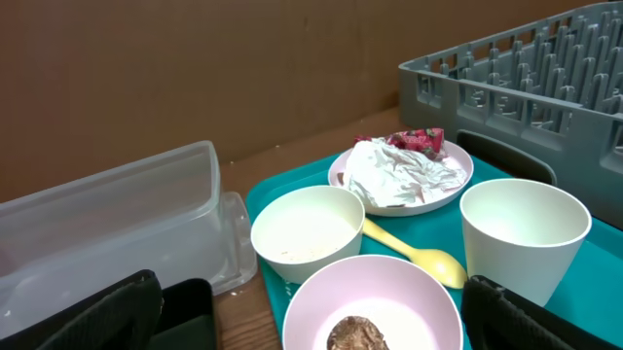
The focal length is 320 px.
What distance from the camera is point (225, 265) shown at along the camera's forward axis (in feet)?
1.091

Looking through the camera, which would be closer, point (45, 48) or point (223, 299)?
point (223, 299)

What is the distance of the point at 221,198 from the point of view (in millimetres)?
323

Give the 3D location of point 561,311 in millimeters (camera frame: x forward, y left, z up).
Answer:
(244, -194, -105)

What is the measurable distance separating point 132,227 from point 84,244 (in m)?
0.072

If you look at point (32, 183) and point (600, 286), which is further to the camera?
point (32, 183)

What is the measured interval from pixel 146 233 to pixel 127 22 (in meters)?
0.384

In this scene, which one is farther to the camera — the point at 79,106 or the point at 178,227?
the point at 79,106

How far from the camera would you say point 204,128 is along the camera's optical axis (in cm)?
59.2

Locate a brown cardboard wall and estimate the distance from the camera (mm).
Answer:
(244,68), 564 mm

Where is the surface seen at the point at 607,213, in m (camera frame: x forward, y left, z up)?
(0.303, -0.286, -0.036)

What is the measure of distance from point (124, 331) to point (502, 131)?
0.436 m

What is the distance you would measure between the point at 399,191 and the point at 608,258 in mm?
191

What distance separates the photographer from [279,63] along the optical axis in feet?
1.895

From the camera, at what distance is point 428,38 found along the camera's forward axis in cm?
63.8

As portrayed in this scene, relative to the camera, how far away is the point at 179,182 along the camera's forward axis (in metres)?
0.440

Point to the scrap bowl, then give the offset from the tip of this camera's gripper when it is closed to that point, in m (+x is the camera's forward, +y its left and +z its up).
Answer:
[372,306], offset (0.165, -0.051, -0.074)

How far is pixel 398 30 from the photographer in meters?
0.613

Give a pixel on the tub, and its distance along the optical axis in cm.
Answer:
(108, 228), 44.5 cm

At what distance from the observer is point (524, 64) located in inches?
23.96
